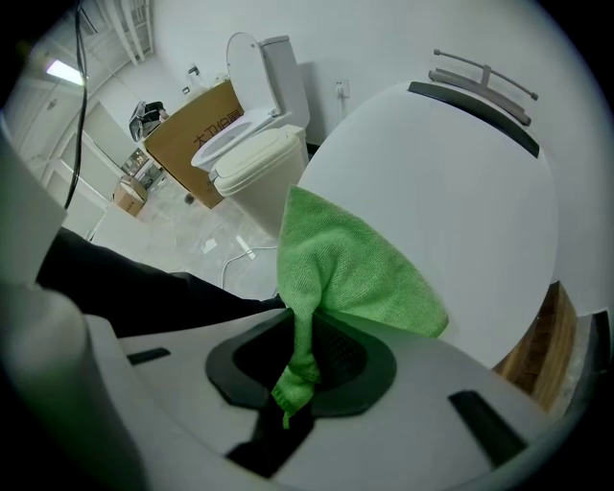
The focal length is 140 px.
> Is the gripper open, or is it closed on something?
The gripper is closed on a green cloth.
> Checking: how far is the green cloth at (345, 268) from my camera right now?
10.7 centimeters
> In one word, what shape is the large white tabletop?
Round
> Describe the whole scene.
A gripper holds a green cloth beside a large white surface with rounded edges. Behind it are a white toilet with its lid raised, a pale lidded bin and a large cardboard box. The room has white walls, a grey floor and a bright ceiling light.
